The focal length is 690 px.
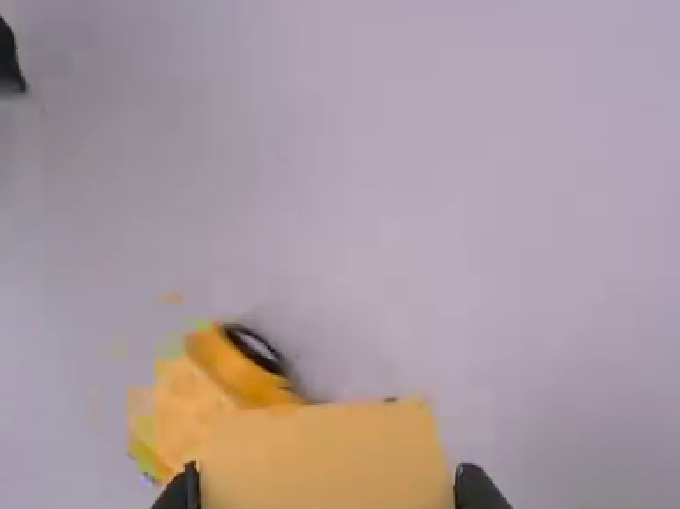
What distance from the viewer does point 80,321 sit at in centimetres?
30.9

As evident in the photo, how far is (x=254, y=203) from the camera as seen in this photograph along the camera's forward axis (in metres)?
0.288

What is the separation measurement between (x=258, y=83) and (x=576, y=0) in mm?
133

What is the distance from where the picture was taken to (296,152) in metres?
0.286

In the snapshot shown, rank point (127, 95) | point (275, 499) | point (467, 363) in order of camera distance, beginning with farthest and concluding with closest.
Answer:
point (127, 95)
point (467, 363)
point (275, 499)

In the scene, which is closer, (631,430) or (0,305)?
(631,430)

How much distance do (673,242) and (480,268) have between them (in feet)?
0.206

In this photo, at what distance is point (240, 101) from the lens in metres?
0.303

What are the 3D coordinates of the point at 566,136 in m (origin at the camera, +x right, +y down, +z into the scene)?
(0.080, -0.042, 0.246)

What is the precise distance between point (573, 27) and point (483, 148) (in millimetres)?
55

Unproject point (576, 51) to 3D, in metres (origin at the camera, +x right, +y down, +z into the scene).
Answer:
(0.086, -0.073, 0.251)

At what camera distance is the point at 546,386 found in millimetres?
229

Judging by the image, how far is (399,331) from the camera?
0.252 m

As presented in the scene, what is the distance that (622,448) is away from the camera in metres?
0.216

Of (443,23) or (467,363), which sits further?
(443,23)

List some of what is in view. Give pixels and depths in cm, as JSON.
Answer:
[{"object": "yellow block", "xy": [325, 485], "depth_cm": 8.2}]

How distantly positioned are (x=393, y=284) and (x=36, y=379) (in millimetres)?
173

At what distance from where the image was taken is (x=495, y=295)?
24.2cm
